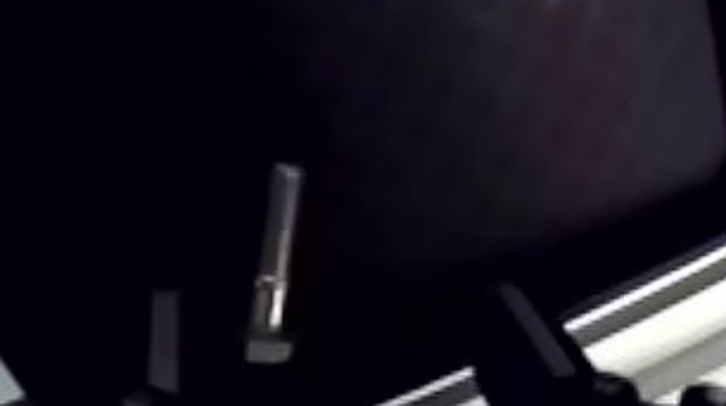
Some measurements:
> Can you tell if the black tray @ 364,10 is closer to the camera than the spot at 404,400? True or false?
true
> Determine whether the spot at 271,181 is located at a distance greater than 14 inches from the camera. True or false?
false
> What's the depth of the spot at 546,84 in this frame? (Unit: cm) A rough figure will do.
Depth: 21 centimetres.
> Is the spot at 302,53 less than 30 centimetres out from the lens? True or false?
true
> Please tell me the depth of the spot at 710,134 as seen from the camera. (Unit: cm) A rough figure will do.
Looks like 23 centimetres.
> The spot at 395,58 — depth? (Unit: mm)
It's roughly 198 millimetres from the lens.
